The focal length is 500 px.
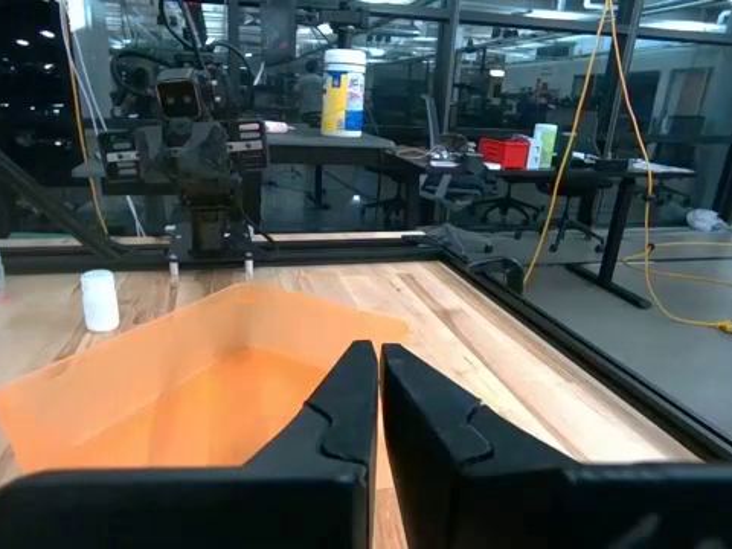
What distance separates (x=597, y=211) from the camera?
3769 millimetres

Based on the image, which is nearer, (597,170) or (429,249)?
(429,249)

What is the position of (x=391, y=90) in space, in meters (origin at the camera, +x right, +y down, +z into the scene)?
(0.168, -1.269, 3.434)

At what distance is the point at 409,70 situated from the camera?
11.265ft

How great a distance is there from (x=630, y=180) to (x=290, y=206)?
7.140 ft

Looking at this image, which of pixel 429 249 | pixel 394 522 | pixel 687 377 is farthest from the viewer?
pixel 687 377

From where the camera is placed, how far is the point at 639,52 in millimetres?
3789

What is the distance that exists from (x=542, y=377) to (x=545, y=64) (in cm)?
366.1

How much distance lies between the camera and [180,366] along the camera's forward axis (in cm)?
41.9

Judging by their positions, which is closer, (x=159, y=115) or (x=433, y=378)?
(x=433, y=378)

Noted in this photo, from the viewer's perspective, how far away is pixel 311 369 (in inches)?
18.20

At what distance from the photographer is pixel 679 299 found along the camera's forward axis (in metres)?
3.11

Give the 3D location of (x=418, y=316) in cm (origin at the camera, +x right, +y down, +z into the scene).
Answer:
(6.2, 5.1, 60.1)

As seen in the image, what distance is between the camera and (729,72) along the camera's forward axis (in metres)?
3.93

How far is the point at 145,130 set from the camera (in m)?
0.49

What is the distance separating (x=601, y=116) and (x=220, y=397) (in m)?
3.80

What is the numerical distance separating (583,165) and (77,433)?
9.676ft

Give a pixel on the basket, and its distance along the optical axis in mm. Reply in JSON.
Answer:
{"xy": [191, 380], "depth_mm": 428}
